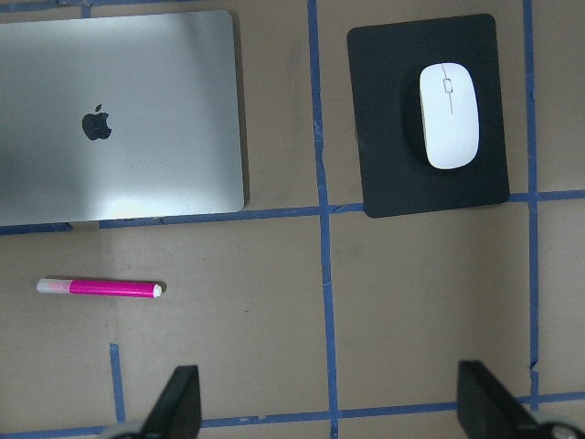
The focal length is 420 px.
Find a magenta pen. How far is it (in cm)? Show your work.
Location: (151, 290)
Edges: (37, 285), (161, 290)
Apparent size = √((161 − 37)² + (290 − 285)²) = 124 px
Real size ≈ 13.6 cm
Depth = focal length × real size / apparent size = 420 × 13.6 / 124 = 46.1 cm
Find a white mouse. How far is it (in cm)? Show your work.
Location: (448, 91)
Edges: (444, 63), (455, 167)
Apparent size = √((455 − 444)² + (167 − 63)²) = 105 px
Real size ≈ 10.9 cm
Depth = focal length × real size / apparent size = 420 × 10.9 / 105 = 43.6 cm
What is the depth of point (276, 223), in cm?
46.8
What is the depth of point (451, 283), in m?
0.48
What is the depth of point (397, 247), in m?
0.47
